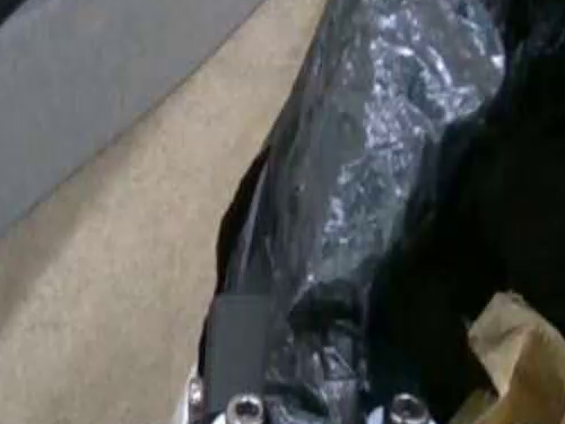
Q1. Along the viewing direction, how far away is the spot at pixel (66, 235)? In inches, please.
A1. About 24.1 in from the camera.

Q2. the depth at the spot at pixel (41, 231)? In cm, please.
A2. It's about 61.0 cm away.

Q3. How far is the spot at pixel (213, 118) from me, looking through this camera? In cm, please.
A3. It's 75.2 cm away.

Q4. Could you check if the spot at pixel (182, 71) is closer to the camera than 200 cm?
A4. yep

